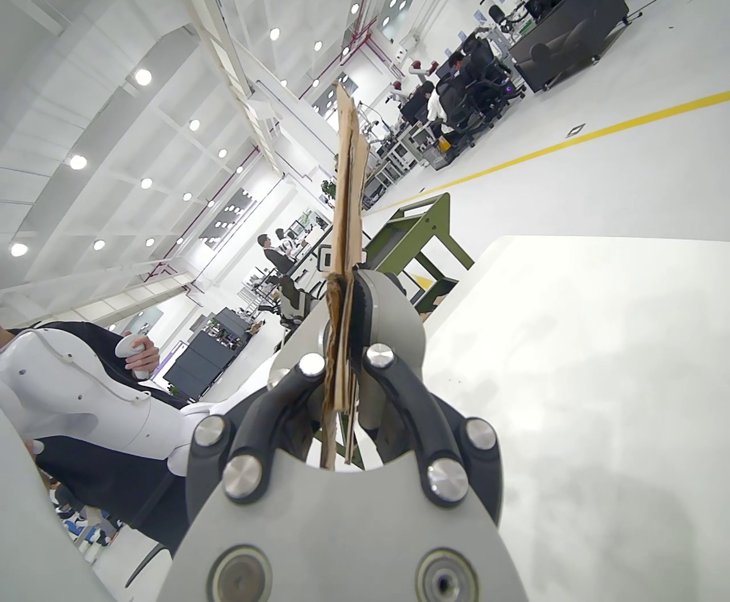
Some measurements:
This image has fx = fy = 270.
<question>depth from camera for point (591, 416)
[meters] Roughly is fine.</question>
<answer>0.29 m from the camera.</answer>
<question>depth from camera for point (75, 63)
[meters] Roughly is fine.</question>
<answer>2.33 m from the camera.</answer>
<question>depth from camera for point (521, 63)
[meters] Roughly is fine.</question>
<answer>3.14 m from the camera.</answer>
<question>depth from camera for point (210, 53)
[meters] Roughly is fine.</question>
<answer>3.67 m from the camera.</answer>
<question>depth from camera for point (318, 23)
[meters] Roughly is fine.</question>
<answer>5.29 m from the camera.</answer>
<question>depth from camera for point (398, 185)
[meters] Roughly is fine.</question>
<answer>5.82 m from the camera.</answer>
